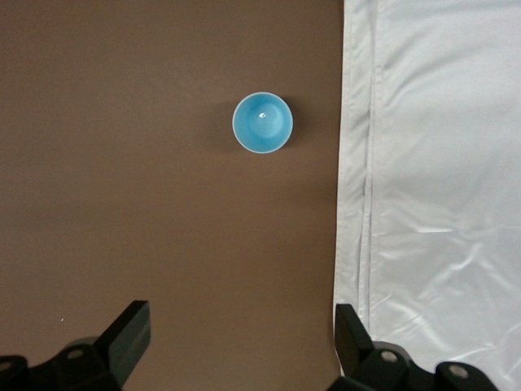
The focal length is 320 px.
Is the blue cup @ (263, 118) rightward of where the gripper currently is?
Yes
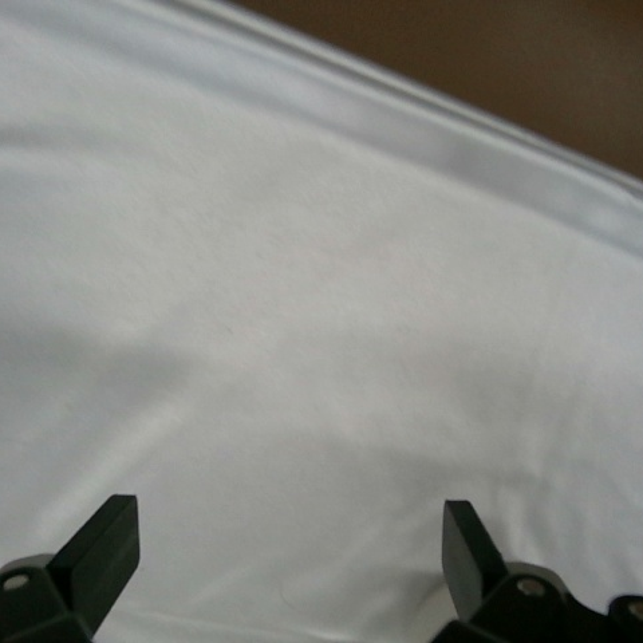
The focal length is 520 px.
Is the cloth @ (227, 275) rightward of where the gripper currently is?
No
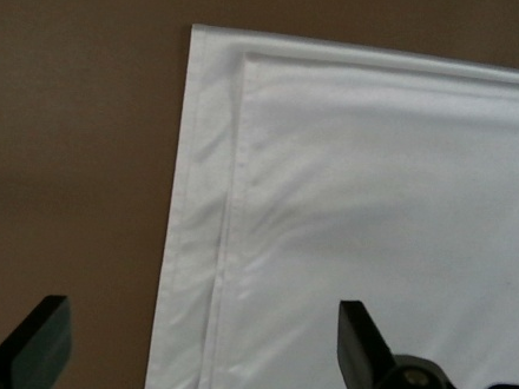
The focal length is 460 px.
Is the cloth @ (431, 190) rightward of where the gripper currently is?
Yes
